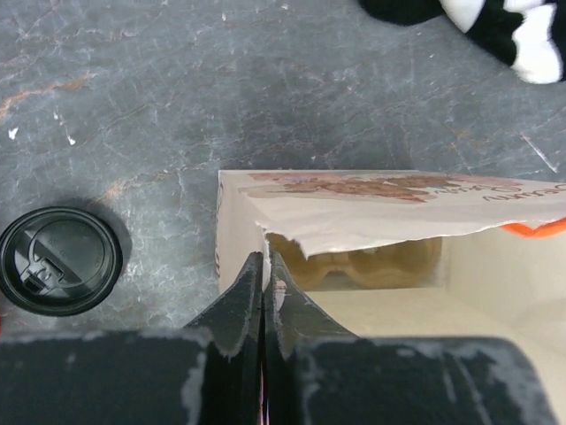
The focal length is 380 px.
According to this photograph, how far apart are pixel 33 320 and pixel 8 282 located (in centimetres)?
6.1

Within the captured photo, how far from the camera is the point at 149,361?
0.03 meters

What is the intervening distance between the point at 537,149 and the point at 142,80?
432mm

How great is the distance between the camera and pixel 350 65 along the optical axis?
38.4 centimetres

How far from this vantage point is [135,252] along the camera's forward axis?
1.165ft

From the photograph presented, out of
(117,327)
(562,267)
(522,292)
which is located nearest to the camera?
(562,267)

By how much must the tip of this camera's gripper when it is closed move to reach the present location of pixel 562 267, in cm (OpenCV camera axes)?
(18.4, 1.6, 9.7)

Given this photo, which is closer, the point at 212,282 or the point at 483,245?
the point at 483,245

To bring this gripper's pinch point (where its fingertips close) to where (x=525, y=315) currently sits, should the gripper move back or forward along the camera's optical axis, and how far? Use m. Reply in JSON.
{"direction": "forward", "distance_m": 0.122}

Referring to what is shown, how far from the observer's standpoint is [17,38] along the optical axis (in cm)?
31.6

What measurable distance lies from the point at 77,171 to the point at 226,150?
136 mm

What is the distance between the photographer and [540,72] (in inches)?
16.31

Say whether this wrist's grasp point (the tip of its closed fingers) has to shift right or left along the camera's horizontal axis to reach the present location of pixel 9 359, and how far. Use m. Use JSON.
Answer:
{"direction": "left", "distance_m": 0.016}

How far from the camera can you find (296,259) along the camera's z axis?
1.144 ft

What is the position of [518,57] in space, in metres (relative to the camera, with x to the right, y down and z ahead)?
(0.245, -0.162, 0.403)

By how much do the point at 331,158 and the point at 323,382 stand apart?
36.7 centimetres

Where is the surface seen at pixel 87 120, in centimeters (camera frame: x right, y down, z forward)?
(-17.5, -8.2, 33.4)

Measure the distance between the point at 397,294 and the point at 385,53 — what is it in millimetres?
239

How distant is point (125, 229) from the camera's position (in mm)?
351

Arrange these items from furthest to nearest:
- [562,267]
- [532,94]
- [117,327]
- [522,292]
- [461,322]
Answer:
[532,94]
[117,327]
[461,322]
[522,292]
[562,267]

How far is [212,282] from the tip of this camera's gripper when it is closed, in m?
0.24

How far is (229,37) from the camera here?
1.164 ft

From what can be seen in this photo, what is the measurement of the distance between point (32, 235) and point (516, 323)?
38.1cm

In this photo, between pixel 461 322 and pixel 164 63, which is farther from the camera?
pixel 164 63

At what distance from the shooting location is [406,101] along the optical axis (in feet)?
1.31

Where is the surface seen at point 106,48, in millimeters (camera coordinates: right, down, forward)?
(-157, -146, 332)
